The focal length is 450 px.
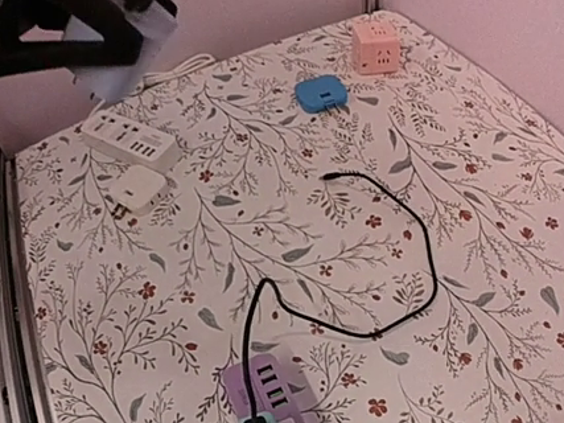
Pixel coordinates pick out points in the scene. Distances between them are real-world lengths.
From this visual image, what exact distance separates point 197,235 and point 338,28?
0.468m

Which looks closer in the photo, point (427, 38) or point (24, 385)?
point (24, 385)

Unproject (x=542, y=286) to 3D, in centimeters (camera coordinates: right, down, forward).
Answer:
(26.9, 7.1, 40.8)

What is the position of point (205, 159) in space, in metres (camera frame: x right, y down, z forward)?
(-0.096, -0.066, 0.560)

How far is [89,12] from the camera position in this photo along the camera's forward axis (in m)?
0.160

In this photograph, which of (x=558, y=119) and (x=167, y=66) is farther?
(x=167, y=66)

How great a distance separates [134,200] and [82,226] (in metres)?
0.075

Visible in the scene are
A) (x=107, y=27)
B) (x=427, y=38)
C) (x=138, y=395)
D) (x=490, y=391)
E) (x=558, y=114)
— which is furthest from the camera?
(x=427, y=38)

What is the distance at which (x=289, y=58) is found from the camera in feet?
2.255

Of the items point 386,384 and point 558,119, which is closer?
point 386,384

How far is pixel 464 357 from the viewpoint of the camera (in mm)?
373

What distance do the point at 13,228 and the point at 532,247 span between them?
2.084ft

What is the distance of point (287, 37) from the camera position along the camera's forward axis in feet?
2.612

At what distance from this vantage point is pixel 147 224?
502 mm

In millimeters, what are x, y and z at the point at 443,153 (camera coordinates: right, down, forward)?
(199, -72, 531)

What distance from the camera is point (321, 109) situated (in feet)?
1.945

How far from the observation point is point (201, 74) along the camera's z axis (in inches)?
26.89

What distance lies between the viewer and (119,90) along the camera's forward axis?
19.1 cm

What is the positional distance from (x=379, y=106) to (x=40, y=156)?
49.8cm

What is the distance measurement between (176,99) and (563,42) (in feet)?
1.795

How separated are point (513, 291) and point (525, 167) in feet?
0.597

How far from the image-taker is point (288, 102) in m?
0.614

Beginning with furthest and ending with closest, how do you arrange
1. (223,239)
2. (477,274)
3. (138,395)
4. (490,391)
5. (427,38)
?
(427,38)
(223,239)
(477,274)
(138,395)
(490,391)
